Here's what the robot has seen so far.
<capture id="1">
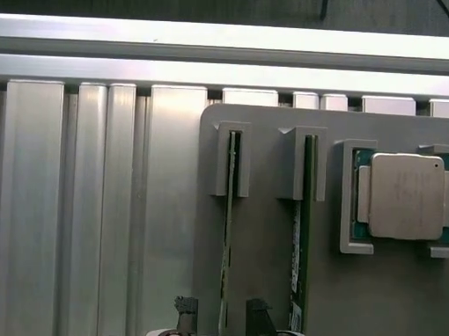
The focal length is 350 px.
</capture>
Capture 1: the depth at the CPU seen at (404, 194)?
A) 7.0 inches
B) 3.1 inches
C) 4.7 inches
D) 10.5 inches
A
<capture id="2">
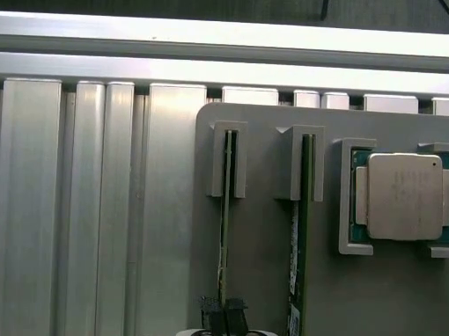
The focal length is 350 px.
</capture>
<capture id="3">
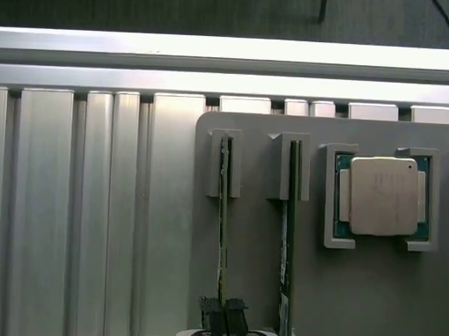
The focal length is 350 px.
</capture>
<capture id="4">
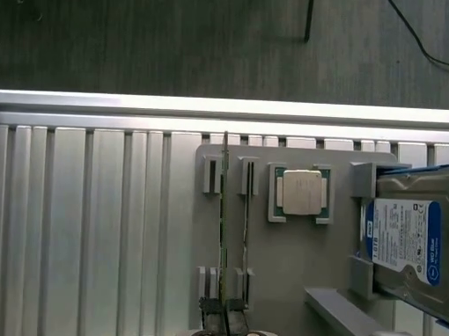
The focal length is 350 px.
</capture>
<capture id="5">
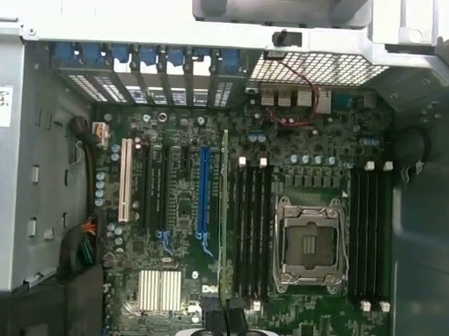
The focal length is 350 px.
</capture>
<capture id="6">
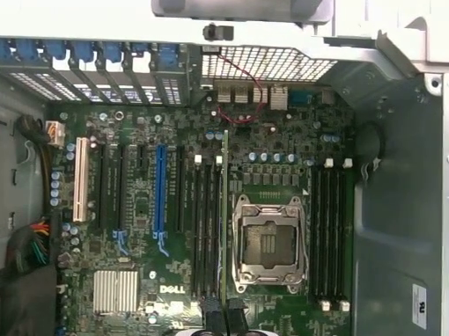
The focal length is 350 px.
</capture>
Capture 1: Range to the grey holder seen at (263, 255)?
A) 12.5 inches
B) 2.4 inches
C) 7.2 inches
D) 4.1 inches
C
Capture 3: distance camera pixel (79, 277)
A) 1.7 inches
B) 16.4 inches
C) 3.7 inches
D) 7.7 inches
D
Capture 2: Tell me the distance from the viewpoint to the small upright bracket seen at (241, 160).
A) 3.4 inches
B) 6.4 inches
B
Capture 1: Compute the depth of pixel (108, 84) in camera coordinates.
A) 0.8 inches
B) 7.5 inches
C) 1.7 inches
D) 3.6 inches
B
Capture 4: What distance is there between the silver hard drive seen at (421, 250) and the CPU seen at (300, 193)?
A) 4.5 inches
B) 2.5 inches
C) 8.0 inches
A
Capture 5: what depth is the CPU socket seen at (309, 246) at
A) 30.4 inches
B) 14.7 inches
B
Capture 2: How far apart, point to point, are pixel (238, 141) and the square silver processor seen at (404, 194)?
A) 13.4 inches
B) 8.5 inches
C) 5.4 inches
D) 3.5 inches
D
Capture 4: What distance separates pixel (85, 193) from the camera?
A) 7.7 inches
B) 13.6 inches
B
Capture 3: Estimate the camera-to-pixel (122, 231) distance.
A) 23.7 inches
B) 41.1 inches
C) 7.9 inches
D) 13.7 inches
C
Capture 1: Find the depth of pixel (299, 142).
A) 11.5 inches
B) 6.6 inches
B
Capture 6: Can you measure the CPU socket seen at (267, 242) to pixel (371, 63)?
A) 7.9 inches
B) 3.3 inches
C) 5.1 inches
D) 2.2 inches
A
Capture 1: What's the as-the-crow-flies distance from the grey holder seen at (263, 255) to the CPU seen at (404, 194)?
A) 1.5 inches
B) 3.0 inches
B
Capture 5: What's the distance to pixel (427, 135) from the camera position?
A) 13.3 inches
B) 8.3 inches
A
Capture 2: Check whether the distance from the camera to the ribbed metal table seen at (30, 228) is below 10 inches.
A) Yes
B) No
A
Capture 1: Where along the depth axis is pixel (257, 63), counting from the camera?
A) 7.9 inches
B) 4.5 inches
A
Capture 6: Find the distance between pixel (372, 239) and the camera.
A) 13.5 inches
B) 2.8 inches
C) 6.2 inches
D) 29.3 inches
A
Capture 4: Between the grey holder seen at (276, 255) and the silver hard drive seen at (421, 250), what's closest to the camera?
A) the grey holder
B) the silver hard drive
B
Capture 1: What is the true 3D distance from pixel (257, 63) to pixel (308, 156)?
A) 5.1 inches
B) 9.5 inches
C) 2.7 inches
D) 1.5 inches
C
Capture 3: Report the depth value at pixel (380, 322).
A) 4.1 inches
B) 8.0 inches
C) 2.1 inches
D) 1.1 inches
B
